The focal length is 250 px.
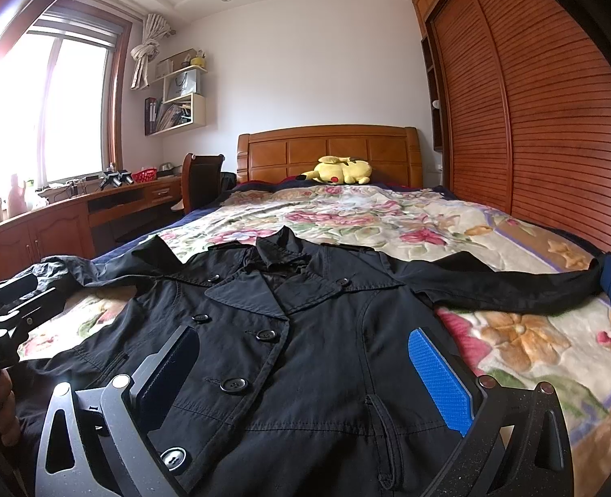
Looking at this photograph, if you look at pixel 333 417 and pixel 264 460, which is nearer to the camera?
pixel 264 460

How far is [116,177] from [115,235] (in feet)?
1.337

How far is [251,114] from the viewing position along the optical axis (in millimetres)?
1806

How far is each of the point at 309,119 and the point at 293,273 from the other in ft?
5.550

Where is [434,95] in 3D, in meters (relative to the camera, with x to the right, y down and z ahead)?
(1.000, -1.194, 1.479)

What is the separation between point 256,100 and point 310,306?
1.979 metres

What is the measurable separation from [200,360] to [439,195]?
4.689 feet

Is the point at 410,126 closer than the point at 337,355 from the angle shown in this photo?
No

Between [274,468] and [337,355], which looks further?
[337,355]

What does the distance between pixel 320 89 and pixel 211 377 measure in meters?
2.036

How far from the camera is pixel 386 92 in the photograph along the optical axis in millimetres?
1610

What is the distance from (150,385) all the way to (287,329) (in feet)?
0.717

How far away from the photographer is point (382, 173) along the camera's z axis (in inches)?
66.65

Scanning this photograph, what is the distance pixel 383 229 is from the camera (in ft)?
2.221

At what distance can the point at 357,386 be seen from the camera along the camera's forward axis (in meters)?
0.179

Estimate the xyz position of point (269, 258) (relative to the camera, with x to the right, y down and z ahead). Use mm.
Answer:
(-67, 19, 467)

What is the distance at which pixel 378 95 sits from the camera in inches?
64.12

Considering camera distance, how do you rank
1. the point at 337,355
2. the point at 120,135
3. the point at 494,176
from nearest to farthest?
the point at 337,355 < the point at 494,176 < the point at 120,135

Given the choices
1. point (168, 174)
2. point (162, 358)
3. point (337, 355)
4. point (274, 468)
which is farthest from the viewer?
point (168, 174)

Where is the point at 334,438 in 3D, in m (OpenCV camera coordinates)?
(0.019, 0.121, 0.125)

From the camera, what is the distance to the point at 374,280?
359 millimetres

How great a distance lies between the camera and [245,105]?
70.43 inches

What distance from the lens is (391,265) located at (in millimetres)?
409
